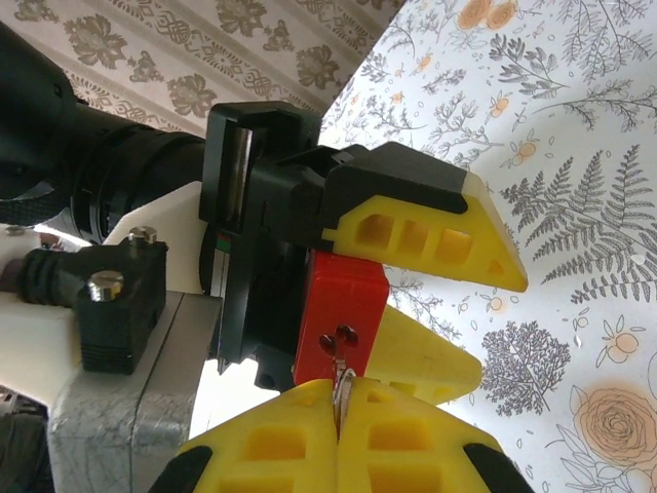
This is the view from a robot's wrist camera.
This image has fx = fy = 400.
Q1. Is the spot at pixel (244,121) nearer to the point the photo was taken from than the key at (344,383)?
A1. No.

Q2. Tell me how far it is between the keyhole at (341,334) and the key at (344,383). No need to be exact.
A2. Around 3 centimeters.

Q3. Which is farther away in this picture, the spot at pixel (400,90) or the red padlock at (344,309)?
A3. The spot at pixel (400,90).

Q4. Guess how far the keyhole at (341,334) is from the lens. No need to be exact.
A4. Around 11 centimeters.

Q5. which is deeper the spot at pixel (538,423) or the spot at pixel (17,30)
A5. The spot at pixel (17,30).

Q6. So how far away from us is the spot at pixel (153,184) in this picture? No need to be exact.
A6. Around 14 centimeters.

